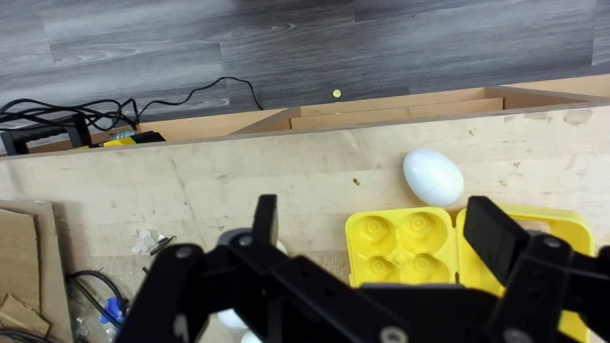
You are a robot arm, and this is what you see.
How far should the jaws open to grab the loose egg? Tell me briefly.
Maybe 0.062 m.
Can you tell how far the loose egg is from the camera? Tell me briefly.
0.316 m or so.
